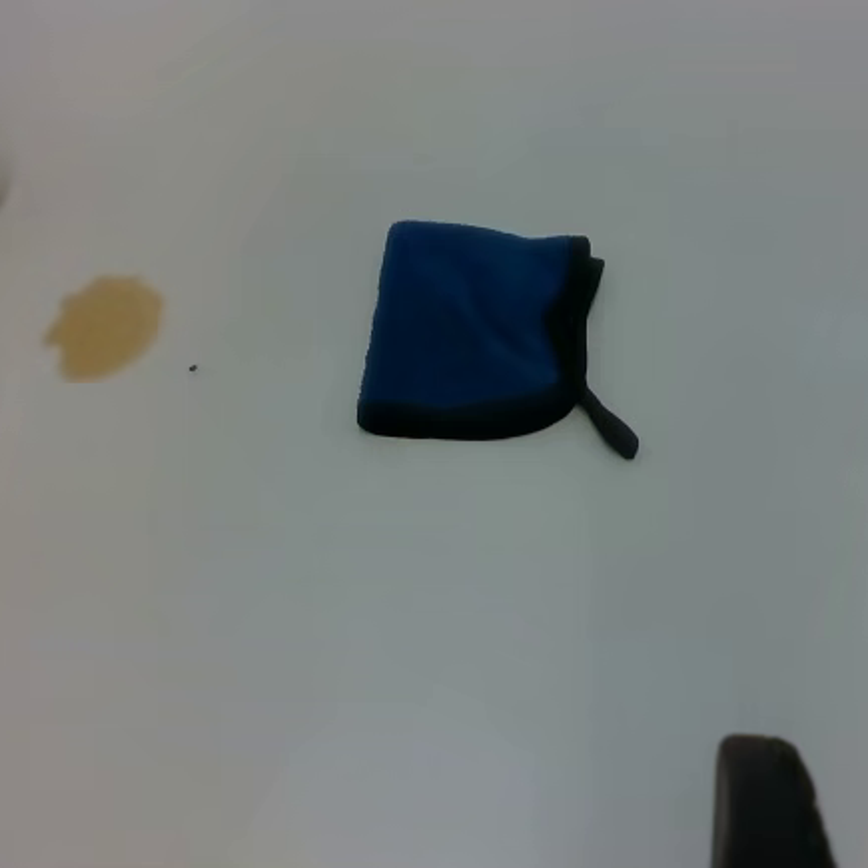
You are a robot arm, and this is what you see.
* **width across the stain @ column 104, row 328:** 2.2 inches
